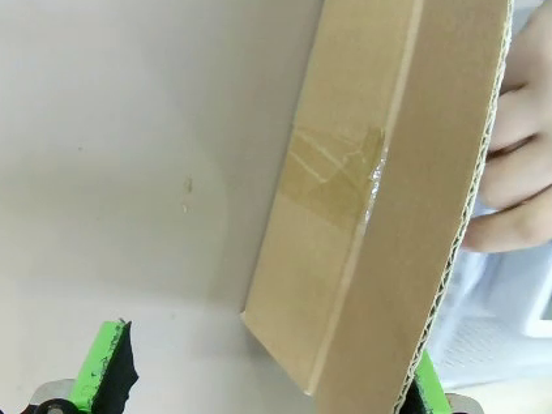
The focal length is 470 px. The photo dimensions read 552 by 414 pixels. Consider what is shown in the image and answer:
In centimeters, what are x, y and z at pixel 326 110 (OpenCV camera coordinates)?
(3.1, -5.8, 28.1)

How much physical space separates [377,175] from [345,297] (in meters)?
0.061

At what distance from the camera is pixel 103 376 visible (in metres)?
0.107

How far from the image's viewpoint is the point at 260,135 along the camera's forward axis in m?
0.313

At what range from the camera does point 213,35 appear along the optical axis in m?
0.283

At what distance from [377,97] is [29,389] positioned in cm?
28.9

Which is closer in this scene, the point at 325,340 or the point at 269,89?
the point at 325,340

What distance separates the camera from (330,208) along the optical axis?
0.259 m

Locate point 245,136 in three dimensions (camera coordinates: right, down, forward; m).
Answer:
(-0.019, -0.046, 0.308)

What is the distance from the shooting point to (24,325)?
0.883 feet

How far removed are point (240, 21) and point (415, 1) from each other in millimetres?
119

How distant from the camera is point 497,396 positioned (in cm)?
54.5

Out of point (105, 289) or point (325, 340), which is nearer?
point (325, 340)

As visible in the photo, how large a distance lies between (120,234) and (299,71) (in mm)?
161

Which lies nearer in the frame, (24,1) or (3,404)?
(24,1)

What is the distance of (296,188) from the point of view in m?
0.297

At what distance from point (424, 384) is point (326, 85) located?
209mm

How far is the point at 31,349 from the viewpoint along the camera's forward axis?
10.81 inches

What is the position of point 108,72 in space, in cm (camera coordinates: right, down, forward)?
(-9.7, -8.0, 26.0)

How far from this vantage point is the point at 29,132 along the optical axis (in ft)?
0.812

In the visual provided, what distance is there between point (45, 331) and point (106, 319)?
4.2 centimetres
